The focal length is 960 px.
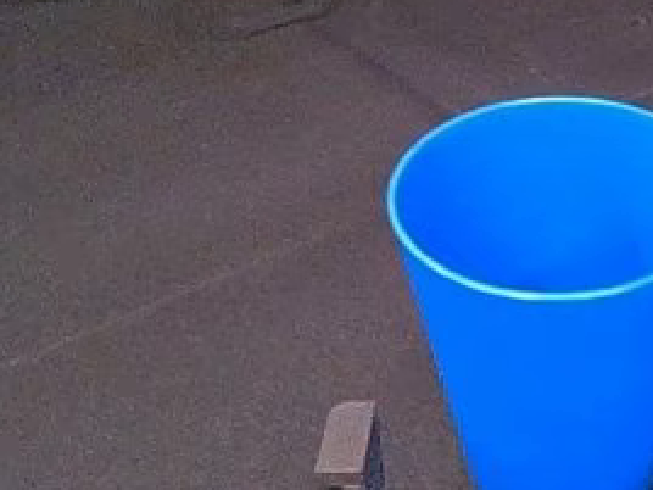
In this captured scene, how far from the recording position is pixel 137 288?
0.303 meters

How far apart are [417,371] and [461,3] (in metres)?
0.222

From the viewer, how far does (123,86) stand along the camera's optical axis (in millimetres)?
404

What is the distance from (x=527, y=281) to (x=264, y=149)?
0.496ft

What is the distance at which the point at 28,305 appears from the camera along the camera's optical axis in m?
0.304

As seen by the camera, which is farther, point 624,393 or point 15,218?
point 15,218

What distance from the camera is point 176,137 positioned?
368 millimetres

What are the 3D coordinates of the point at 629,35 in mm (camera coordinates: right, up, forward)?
(125, 87, 381)

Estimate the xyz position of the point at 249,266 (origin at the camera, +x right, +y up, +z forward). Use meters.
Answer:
(-0.022, -0.006, 0.302)

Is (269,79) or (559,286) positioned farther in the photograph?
(269,79)

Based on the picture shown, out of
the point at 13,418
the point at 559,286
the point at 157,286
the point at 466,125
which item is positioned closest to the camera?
the point at 466,125

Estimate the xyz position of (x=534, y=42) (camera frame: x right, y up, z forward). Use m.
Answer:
(0.086, 0.084, 0.386)

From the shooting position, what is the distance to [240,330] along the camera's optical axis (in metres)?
0.281

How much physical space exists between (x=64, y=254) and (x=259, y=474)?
4.61 inches

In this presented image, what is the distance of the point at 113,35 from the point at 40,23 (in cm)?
4.3

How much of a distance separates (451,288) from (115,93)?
0.887 feet

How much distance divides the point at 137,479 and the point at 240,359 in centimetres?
4.2

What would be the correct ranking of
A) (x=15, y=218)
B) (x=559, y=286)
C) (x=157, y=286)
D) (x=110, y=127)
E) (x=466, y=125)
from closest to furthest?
(x=466, y=125)
(x=559, y=286)
(x=157, y=286)
(x=15, y=218)
(x=110, y=127)

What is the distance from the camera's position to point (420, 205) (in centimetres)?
19.2

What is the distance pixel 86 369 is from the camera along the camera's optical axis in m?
0.279

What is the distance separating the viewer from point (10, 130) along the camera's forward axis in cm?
39.0

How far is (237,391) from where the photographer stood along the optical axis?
0.263m

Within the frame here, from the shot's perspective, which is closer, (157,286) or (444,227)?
(444,227)
